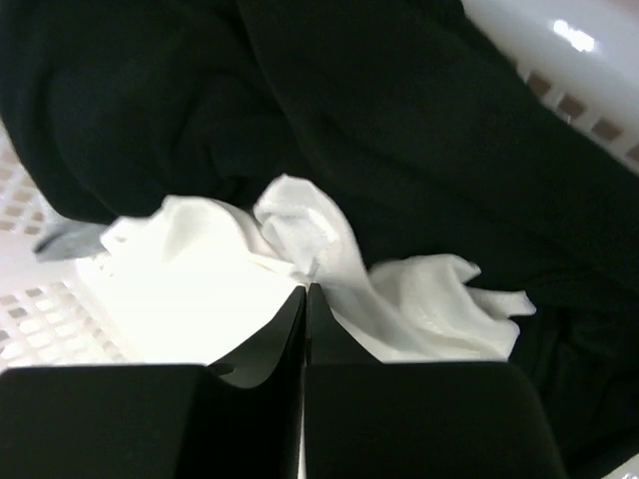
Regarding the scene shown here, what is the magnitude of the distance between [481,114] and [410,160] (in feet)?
0.065

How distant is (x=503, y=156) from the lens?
9.5 cm

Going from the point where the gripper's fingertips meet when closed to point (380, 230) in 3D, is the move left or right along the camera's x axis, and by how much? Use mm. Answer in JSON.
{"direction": "right", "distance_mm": 25}

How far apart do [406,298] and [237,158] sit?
0.257 ft

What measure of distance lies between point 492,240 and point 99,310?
224mm

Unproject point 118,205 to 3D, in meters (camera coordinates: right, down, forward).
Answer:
(-0.088, -0.016, 0.169)

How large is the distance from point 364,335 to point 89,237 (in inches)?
6.66

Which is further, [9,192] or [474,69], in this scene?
[9,192]

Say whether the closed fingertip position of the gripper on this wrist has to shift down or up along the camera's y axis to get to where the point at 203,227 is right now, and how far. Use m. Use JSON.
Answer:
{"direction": "up", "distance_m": 0.026}

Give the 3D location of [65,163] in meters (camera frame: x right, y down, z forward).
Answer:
(-0.107, -0.033, 0.162)

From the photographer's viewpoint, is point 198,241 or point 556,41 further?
point 198,241

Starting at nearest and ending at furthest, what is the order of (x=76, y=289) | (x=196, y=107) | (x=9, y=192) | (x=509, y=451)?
(x=509, y=451) < (x=196, y=107) < (x=9, y=192) < (x=76, y=289)

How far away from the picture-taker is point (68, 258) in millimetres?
233

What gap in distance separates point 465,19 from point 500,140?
0.029 metres

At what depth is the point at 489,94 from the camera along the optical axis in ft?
0.301

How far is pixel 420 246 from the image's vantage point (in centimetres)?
13.1

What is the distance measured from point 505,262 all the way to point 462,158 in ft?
0.141

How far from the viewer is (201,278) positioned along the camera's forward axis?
186 mm

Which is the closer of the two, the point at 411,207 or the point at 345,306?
the point at 411,207

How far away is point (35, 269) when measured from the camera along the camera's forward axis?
222 mm

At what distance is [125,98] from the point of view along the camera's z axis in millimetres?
137

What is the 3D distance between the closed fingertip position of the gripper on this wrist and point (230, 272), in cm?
4.4

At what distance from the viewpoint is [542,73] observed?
94 mm

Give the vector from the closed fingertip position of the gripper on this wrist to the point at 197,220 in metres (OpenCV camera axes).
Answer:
(-0.048, -0.029, 0.020)

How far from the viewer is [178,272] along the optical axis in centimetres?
19.1

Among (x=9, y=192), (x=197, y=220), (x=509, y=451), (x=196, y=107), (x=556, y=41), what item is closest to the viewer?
(x=509, y=451)

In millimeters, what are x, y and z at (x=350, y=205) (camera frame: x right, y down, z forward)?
(10, -12, 130)
